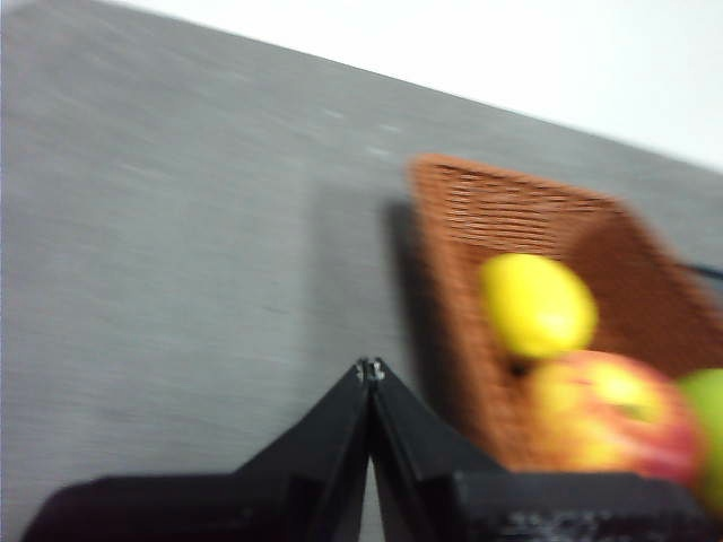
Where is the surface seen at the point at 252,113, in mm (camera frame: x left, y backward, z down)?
(111, -487, -150)

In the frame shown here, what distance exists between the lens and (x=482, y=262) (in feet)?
1.267

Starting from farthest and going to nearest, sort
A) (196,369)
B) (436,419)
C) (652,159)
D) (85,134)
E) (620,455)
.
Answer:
(652,159)
(85,134)
(196,369)
(620,455)
(436,419)

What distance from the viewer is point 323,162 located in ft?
1.489

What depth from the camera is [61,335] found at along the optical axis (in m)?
0.235

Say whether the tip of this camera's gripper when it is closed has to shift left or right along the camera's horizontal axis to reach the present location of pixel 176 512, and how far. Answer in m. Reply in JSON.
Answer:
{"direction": "left", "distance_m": 0.020}

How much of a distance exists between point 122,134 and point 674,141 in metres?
0.824

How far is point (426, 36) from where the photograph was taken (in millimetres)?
694

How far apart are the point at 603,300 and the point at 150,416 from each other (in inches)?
12.46

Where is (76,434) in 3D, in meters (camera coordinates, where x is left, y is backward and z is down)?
(0.115, -0.202, 0.064)

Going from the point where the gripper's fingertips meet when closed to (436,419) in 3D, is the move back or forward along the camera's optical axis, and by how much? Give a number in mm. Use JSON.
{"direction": "back", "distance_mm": 35}

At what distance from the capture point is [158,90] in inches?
18.24

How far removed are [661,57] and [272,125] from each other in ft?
1.966

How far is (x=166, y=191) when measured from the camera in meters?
0.347

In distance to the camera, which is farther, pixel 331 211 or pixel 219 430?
pixel 331 211

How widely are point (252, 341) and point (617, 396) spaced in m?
0.171

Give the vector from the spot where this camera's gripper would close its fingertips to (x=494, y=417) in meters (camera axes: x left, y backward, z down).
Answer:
(-0.047, -0.063, 0.029)

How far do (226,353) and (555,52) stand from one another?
0.672 m

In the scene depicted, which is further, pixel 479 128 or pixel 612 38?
pixel 612 38

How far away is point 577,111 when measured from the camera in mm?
787

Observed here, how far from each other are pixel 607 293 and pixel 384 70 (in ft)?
1.555

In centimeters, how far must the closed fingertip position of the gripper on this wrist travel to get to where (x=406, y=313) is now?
19.3

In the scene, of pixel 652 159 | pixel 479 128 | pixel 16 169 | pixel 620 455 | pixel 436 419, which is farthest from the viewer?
pixel 652 159

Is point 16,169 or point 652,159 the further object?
point 652,159

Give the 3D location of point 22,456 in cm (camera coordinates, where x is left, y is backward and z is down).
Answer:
(12.9, -19.0, 6.8)

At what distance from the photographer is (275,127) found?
1.575ft

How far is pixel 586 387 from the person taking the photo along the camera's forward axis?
0.203 meters
